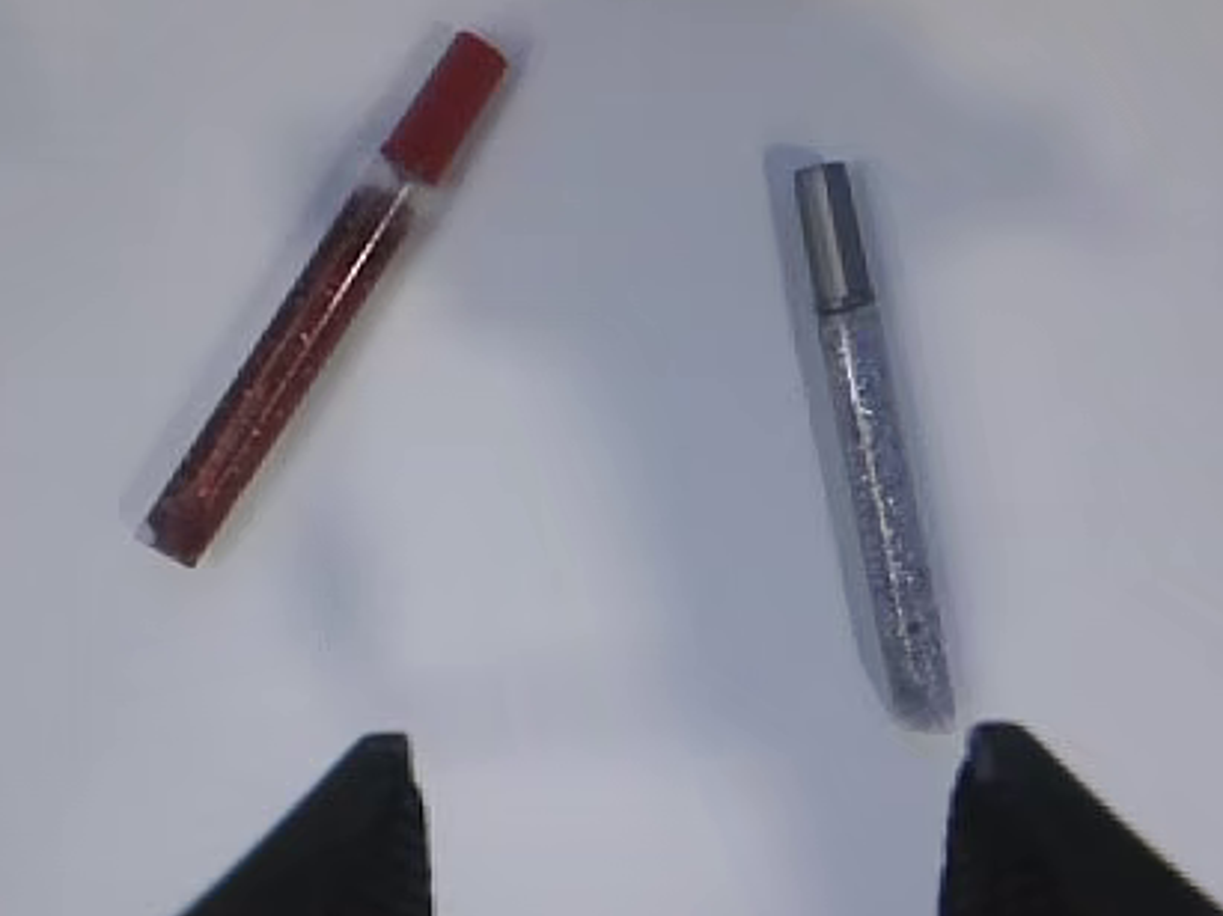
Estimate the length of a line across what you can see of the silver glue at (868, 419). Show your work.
Physical size ≈ 12.7 cm
Opposite edges: (822, 166), (925, 728)
Size in pixels = √((925 - 822)² + (728 - 166)²) = 571 px
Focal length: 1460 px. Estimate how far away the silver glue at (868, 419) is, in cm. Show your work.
Distance = focal length × physical size / size in pixels = 1460 × 12.7 / 571 = 32.5 cm
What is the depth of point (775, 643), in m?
0.34
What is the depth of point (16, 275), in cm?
31.9
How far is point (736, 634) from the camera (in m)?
0.33
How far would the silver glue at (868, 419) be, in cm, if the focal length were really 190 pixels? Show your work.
Distance = focal length × physical size / size in pixels = 190 × 12.7 / 571 = 4.2 cm
